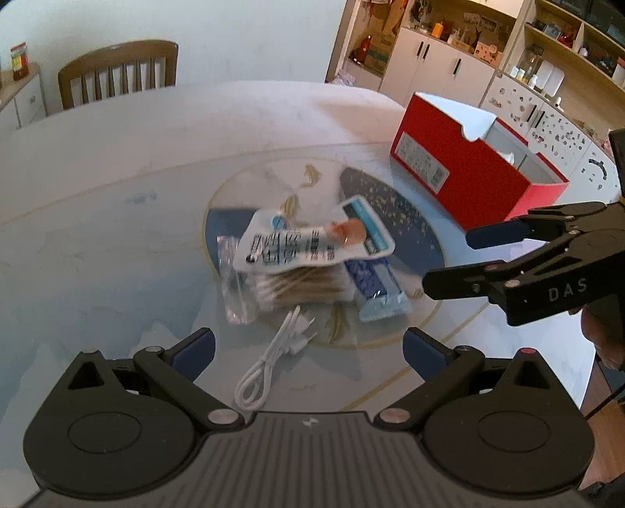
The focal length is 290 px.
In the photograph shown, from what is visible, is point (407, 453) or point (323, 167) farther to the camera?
point (323, 167)

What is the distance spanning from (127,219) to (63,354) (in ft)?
0.460

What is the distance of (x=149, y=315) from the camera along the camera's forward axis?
7.86 inches

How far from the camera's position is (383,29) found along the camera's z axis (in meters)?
2.038

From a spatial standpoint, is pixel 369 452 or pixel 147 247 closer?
pixel 369 452

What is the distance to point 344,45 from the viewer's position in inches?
90.87

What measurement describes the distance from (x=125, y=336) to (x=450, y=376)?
20.6 cm

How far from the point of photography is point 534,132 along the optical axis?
135.6 cm

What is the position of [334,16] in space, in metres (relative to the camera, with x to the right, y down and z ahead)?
(0.103, -1.095, 0.951)

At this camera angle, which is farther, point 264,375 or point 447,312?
point 447,312

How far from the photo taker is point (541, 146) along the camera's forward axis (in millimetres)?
1352

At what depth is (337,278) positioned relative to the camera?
0.751ft

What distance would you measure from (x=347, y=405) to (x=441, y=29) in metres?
2.710

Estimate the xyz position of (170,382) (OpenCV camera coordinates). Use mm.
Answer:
(-40, 31, 75)

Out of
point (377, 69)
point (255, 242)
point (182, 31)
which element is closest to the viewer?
point (255, 242)

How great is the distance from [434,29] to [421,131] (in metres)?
2.365

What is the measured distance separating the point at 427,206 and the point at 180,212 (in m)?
0.288

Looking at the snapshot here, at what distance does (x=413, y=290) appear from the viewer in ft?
0.869

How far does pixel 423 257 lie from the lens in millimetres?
295

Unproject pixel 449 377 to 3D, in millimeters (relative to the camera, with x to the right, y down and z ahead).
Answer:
(41, 31, 78)

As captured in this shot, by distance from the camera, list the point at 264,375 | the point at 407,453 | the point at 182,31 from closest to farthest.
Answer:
the point at 407,453 < the point at 264,375 < the point at 182,31

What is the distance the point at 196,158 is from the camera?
1.058ft

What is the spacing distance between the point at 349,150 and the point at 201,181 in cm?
21.5
